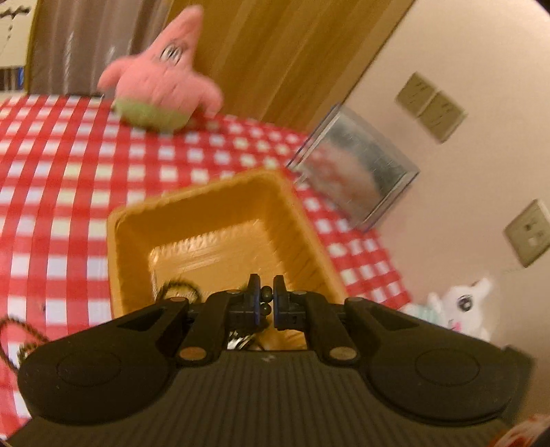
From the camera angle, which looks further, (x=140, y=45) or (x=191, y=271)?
(x=140, y=45)

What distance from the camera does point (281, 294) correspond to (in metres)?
0.111

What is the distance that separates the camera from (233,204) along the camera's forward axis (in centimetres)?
31.3

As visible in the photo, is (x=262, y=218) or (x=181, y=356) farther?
(x=262, y=218)

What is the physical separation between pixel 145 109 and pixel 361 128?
399 millimetres

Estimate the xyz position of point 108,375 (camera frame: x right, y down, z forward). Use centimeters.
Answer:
(-3.8, 3.8, 4.4)

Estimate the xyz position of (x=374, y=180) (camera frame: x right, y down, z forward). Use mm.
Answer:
(209, -75, 469)

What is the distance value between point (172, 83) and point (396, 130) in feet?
1.558

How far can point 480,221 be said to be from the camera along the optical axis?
0.344 m

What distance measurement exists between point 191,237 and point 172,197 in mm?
65

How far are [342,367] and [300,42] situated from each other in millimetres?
597

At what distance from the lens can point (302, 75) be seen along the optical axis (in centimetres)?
54.3

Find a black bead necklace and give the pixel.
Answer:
(266,303)

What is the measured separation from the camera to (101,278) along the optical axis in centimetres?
24.3

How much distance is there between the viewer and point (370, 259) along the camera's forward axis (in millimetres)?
475

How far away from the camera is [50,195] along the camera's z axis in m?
0.258

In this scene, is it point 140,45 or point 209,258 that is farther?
point 140,45

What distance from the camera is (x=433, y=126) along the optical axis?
422mm
